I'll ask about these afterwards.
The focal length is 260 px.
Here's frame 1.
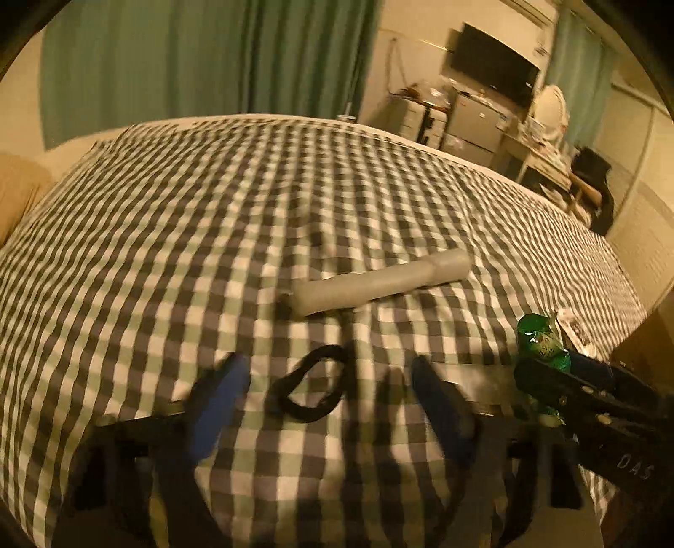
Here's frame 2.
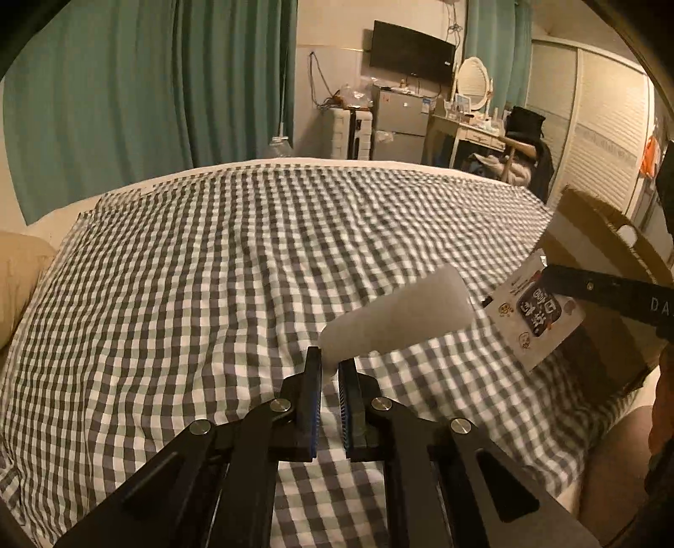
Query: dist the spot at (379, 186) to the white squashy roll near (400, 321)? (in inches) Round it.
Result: 15 inches
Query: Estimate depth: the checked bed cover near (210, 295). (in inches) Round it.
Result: 9 inches
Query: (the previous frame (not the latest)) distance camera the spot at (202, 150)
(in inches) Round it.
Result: 9 inches
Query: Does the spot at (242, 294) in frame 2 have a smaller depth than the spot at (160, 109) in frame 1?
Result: Yes
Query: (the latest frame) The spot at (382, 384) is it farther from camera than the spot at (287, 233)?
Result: No
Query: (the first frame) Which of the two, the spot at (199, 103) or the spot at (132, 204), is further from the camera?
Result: The spot at (199, 103)
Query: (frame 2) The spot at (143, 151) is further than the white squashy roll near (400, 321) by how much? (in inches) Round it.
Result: 38 inches
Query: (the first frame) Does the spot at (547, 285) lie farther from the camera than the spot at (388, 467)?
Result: Yes
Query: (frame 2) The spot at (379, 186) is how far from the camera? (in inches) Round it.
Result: 16 inches
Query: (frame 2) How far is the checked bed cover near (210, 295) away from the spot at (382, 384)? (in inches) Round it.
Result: 7 inches
